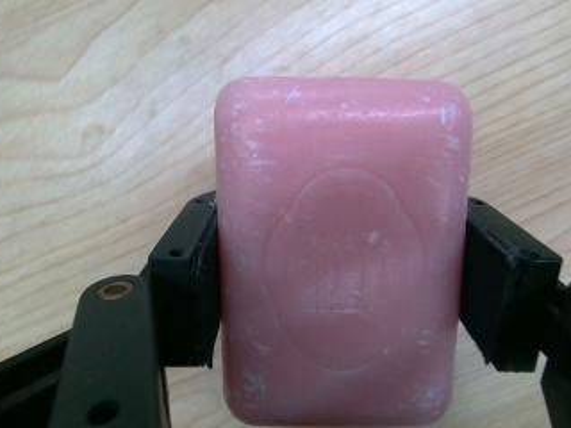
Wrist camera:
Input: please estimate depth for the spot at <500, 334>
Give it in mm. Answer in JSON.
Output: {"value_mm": 74}
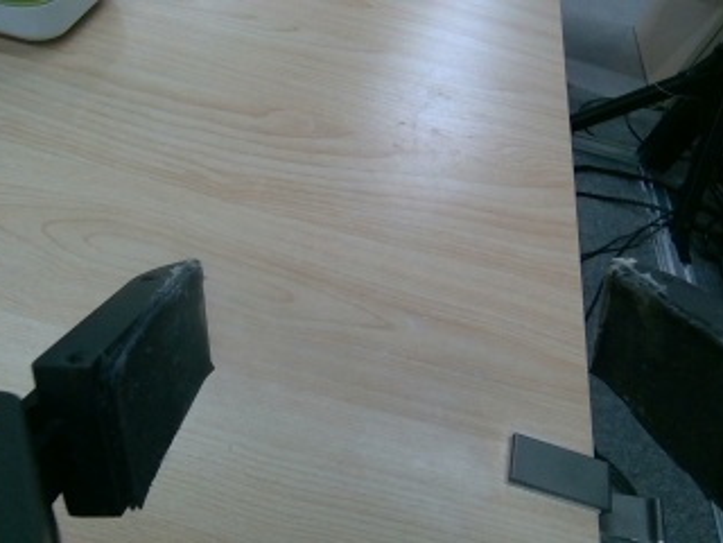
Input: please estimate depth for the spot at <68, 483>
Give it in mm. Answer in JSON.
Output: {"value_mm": 68}
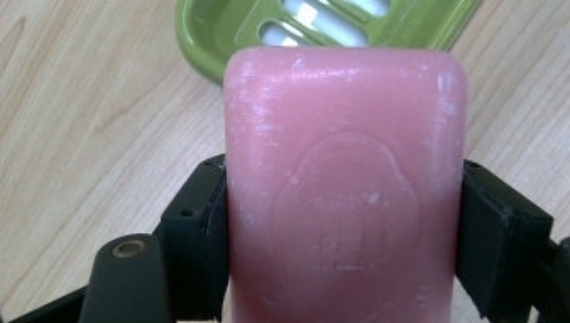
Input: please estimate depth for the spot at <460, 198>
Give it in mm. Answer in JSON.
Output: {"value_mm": 85}
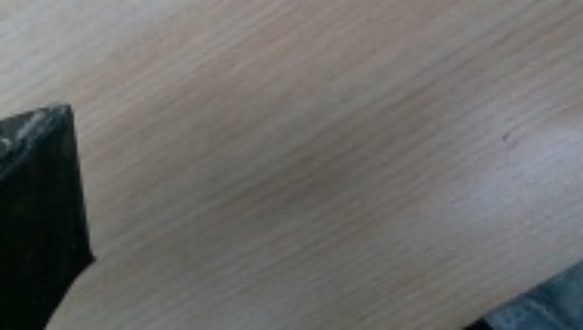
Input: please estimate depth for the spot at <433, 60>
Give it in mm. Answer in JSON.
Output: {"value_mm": 116}
